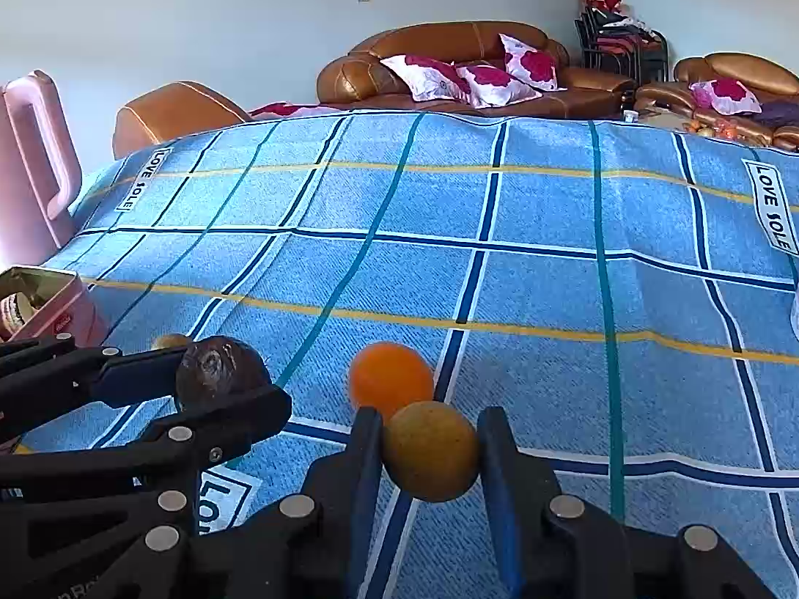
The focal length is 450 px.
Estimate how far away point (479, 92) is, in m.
2.237
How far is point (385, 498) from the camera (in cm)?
15.9
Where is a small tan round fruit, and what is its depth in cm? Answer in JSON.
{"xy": [430, 445], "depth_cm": 10.6}
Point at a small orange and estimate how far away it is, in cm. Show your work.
Location: (390, 375)
Edges: (350, 397), (424, 360)
Span in pixels = √((424 − 350)² + (397 − 360)²) = 83 px
Physical span ≈ 3.5 cm
Distance = focal length × physical span ÷ span in pixels = 450 × 3.5 ÷ 83 = 19.0 cm
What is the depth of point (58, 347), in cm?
13.0
